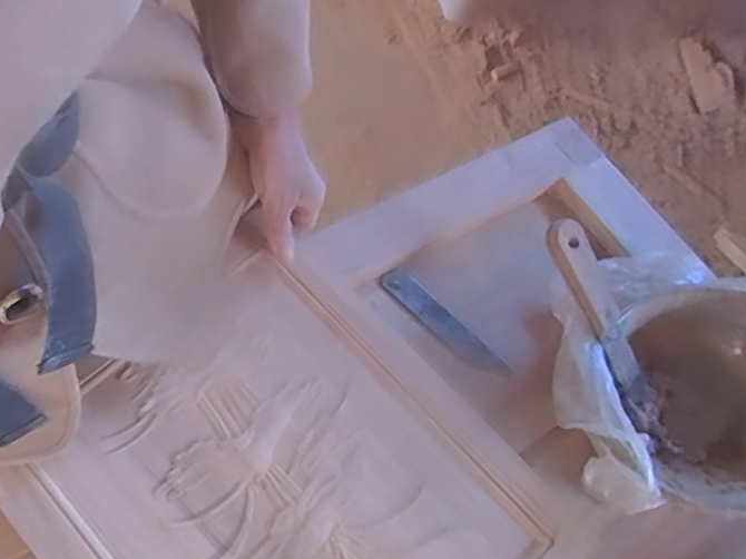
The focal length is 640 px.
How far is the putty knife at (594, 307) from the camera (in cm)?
51.6
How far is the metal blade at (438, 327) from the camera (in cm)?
56.7
